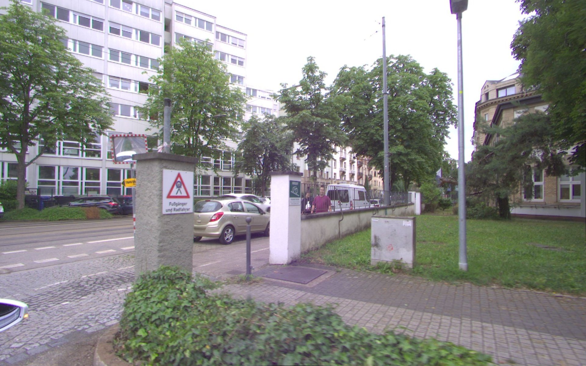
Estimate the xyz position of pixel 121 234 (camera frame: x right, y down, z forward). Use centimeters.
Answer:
(-686, 175, 1196)

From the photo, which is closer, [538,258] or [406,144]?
[538,258]

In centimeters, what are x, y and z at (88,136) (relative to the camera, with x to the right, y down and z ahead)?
(-1294, -316, 1898)

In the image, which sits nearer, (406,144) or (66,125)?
(66,125)

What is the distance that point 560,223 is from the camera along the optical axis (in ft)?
49.9

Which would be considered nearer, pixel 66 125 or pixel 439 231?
pixel 439 231

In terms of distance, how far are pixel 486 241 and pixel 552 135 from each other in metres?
8.41

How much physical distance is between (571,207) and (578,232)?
787cm

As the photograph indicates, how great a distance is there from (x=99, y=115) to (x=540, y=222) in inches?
1053

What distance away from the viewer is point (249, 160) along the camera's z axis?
37.9 meters

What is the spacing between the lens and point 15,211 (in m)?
18.4

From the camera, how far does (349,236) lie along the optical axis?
949 centimetres

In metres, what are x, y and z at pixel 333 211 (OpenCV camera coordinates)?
(1.19, 0.67, 8.93)

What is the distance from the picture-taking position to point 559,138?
13.2 m

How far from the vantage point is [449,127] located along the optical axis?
31.3m

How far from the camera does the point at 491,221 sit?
16.1m

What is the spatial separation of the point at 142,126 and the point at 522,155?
112ft

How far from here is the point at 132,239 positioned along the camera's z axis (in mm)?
10560

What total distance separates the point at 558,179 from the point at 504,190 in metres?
7.98

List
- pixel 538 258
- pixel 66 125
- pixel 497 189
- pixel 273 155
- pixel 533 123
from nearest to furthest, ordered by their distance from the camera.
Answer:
pixel 538 258 < pixel 533 123 < pixel 497 189 < pixel 66 125 < pixel 273 155

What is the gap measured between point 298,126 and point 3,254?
12100 millimetres

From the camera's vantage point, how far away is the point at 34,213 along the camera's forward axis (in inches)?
734

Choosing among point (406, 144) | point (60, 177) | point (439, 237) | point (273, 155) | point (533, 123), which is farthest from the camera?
point (273, 155)
